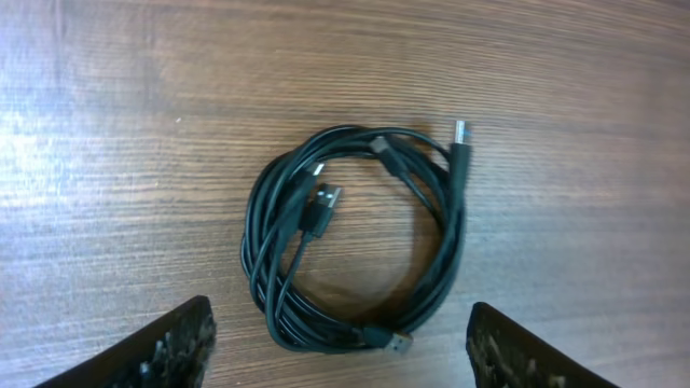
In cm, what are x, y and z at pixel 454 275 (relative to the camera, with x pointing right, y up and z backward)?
(6.5, -4.8, -20.8)

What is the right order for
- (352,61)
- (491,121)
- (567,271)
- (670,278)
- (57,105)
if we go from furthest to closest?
(670,278) > (567,271) > (491,121) > (352,61) > (57,105)

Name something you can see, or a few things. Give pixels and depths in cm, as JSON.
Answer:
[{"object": "smaller plug", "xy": [399, 344], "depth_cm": 18.8}, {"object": "silver-tipped plug", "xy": [461, 132], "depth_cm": 21.4}, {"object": "coil", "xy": [455, 233], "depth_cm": 20.7}]

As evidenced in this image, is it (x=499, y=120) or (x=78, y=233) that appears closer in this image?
(x=78, y=233)

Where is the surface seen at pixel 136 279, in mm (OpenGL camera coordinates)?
(-102, -41, -170)

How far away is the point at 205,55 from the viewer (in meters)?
0.173

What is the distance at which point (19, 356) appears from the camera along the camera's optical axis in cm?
15.8

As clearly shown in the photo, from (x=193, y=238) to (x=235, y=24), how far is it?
0.364 feet

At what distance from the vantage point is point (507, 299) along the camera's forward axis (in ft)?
0.768

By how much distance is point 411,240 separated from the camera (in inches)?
8.30

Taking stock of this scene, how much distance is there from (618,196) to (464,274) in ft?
0.465

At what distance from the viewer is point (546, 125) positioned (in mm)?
235

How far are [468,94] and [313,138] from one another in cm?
10.6

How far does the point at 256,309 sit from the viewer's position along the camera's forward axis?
187 mm

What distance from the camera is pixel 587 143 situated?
0.810ft

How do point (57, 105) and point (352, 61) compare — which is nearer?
point (57, 105)

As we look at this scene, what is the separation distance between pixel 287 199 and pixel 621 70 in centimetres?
26.0

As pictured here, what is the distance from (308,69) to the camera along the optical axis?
0.617ft
